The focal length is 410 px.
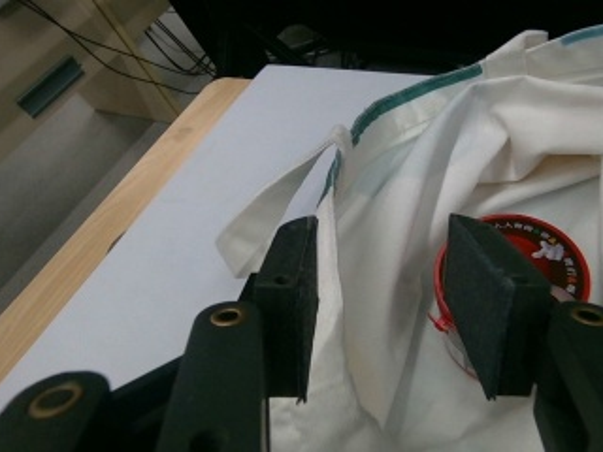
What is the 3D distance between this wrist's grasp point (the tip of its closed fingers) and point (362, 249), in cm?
11.5

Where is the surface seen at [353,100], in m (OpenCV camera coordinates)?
(0.050, -0.121, 0.391)

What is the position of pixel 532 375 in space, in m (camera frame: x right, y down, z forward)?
(0.041, 0.027, 0.069)

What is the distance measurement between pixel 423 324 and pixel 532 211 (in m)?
0.11

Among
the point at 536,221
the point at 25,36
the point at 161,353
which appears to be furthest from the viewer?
the point at 25,36

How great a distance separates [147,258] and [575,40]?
34.6 cm

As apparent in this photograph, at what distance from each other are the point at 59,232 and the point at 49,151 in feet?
1.76

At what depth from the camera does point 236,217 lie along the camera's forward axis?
25.3 cm

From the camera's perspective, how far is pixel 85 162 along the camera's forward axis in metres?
1.66

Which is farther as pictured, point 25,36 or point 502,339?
point 25,36

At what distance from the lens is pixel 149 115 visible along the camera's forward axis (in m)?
1.68

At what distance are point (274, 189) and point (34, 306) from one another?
0.997 feet

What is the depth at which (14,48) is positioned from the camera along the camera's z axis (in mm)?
1180

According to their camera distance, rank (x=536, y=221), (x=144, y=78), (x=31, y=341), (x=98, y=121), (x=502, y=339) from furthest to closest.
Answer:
(x=98, y=121) → (x=144, y=78) → (x=31, y=341) → (x=536, y=221) → (x=502, y=339)

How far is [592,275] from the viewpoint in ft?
0.72

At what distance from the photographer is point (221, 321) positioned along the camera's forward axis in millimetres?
69

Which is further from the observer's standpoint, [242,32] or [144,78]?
[144,78]

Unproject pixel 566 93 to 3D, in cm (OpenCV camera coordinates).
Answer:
(15.4, -7.7, 22.3)

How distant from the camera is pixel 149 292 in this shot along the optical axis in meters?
0.34

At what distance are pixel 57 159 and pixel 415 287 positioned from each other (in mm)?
1865

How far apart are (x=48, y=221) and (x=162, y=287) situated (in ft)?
4.65

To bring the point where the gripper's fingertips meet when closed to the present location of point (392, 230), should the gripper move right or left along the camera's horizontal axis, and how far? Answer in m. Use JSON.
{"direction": "right", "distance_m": 0.030}

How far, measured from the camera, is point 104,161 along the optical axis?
162.5cm

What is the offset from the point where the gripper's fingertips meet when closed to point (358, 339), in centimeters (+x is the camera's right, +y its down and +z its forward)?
(1.0, 5.1, 9.7)

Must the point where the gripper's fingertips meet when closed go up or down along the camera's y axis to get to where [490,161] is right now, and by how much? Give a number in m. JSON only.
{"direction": "up", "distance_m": 0.048}

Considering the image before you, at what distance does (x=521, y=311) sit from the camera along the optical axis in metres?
0.07

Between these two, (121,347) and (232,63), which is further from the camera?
(232,63)
